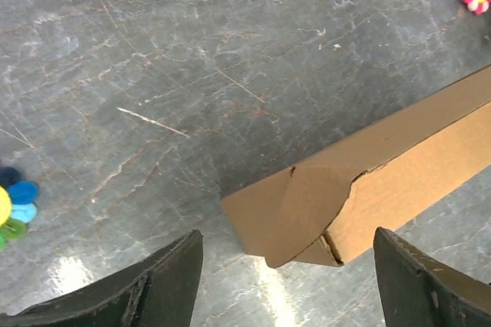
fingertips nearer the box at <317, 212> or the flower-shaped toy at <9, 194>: the box
